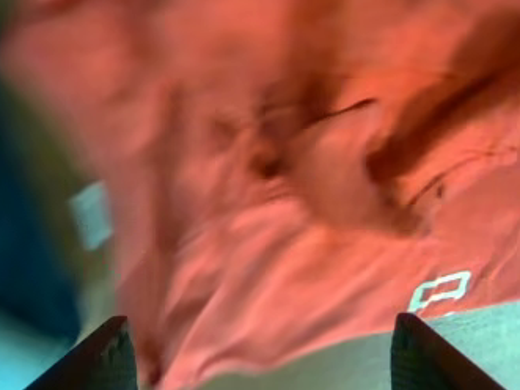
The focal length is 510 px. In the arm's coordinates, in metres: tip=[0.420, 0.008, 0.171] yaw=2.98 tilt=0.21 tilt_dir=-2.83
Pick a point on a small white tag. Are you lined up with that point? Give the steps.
Small white tag: pixel (90, 213)
Going straight down, the gripper lands at: (199, 105)
Gap right in the picture ≈ -0.060 m
Gap up in the picture ≈ -0.055 m
Picture right, in the arm's axes = (cos(yaw), sin(yaw)) = (cos(2.98), sin(2.98)) = (-0.987, 0.161)
Picture up, in the arm's axes = (-sin(yaw), cos(yaw)) = (-0.161, -0.987)
Move = gap right · picture right + gap up · picture up = -0.060 · (-0.987, 0.161) + (-0.055) · (-0.161, -0.987) = (0.068, 0.045) m
Goal = tip + move = (0.420, 0.008) + (0.068, 0.045) = (0.488, 0.053) m
Length of the move = √(0.068² + 0.045²) = 0.082 m
Lined up (within 0.02 m)? 0.082 ≥ 0.02, so no
